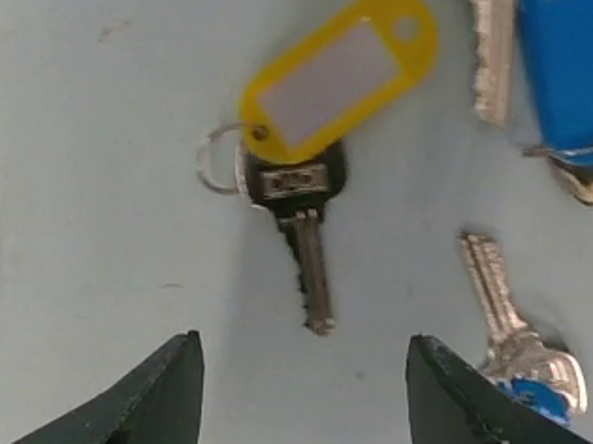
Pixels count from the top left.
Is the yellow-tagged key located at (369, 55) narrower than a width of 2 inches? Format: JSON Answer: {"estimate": true}
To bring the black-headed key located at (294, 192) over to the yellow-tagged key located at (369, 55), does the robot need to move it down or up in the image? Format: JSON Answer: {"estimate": "up"}
